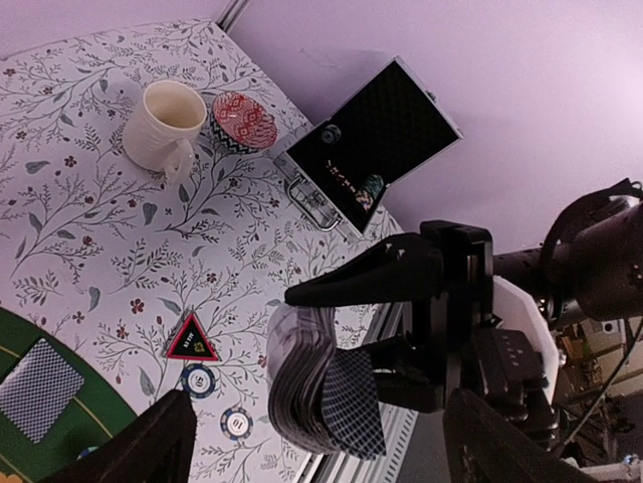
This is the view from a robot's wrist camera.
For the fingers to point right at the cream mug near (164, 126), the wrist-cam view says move up.
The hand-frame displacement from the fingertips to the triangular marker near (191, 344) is 0.144 m left, 0.173 m down and 0.205 m forward.
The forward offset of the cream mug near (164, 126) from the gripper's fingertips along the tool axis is 0.316 m.
